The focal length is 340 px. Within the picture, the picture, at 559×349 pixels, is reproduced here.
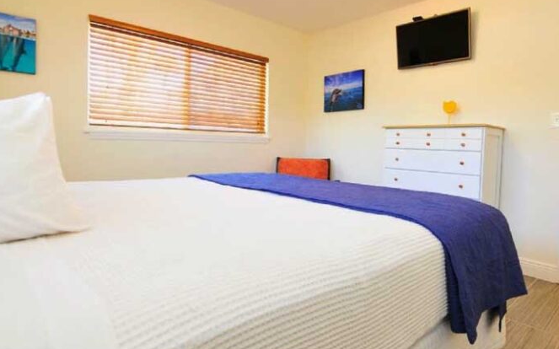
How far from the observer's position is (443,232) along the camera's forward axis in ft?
3.46

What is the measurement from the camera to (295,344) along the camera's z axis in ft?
2.08

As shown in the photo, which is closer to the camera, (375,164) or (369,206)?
(369,206)

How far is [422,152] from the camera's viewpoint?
2837 millimetres

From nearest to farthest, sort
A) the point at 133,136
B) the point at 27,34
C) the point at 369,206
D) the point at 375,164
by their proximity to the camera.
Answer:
the point at 369,206, the point at 27,34, the point at 133,136, the point at 375,164

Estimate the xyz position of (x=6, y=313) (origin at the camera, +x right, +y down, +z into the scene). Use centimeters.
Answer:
(-38, 19, 50)

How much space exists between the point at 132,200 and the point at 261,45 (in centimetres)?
295

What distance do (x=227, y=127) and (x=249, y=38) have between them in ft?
3.38

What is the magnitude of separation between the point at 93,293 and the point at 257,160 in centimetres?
339

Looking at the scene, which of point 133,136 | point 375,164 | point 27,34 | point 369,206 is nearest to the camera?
point 369,206

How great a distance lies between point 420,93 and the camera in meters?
3.28

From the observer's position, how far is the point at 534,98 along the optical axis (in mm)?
2616

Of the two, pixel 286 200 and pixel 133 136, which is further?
pixel 133 136

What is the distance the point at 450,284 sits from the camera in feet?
3.33

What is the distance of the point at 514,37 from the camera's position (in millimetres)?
2692

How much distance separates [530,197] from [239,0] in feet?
10.3

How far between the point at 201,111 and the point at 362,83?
5.77 feet

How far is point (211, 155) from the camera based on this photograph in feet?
11.7

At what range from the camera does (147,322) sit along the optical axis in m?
0.52

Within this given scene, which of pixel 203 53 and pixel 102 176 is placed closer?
pixel 102 176

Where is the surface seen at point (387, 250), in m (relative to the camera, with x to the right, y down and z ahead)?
(0.28, 0.19, 0.88)

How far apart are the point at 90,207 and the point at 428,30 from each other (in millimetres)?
3135

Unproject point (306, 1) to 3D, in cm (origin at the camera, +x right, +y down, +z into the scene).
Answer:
(27, -171, 333)
